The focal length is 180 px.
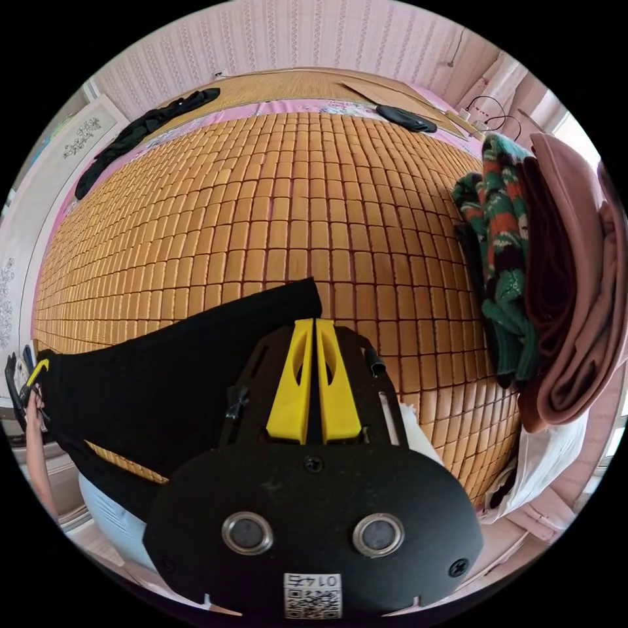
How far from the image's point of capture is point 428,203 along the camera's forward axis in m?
0.185

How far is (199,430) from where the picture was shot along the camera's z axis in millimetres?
143

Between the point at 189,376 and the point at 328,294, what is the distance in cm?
15.5

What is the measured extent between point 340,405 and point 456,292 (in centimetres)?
19.3

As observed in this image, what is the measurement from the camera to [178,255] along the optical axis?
6.55 inches

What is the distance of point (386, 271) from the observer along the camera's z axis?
17.0 cm

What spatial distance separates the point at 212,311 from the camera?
0.156m

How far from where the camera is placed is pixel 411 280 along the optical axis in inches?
6.67

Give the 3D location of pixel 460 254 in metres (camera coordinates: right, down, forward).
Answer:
(0.181, -0.083, 0.177)

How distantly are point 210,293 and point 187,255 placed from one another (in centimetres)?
6.1

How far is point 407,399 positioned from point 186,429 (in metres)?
0.224

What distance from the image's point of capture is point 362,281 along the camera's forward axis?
0.168 metres

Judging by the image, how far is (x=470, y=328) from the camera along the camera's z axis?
0.540 ft

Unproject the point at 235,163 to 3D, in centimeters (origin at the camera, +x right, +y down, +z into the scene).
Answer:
(-11.4, -22.3, 18.8)

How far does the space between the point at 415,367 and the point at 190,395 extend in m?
0.219

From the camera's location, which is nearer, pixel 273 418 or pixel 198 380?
pixel 273 418

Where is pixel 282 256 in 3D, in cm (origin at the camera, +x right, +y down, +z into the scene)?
(-3.2, -6.2, 16.8)

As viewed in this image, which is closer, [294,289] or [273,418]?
[273,418]

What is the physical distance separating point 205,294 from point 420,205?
272 millimetres

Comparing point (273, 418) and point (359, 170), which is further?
point (359, 170)

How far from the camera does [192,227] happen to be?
0.561ft
